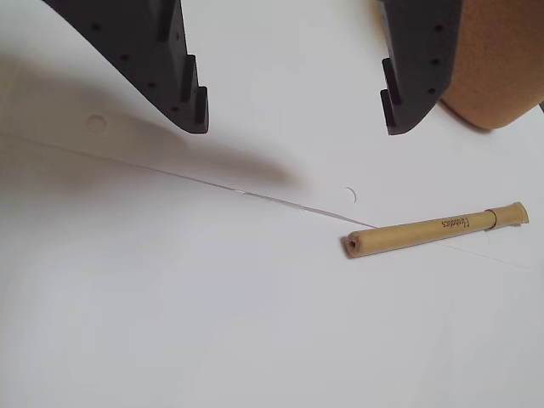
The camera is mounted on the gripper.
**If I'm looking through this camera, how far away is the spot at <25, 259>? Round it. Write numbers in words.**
five inches

